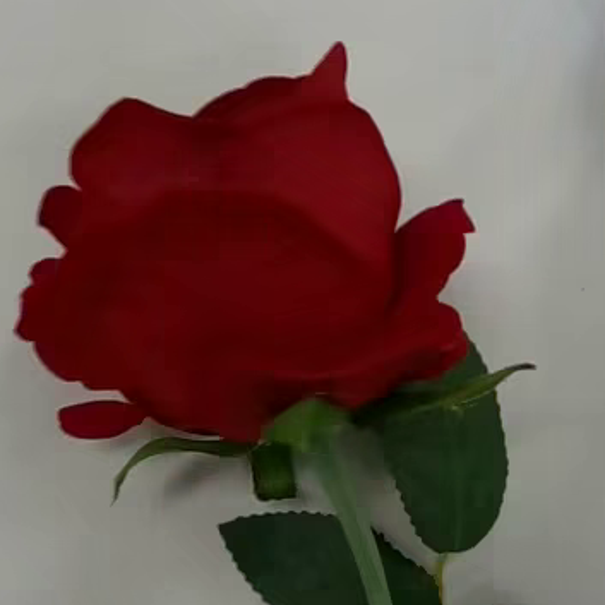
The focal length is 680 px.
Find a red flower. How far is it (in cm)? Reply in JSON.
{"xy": [239, 261], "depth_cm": 10.9}
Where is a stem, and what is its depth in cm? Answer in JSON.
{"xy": [359, 532], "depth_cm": 15.2}
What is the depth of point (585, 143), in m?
0.187
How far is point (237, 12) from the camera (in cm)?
17.8
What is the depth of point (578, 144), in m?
0.187
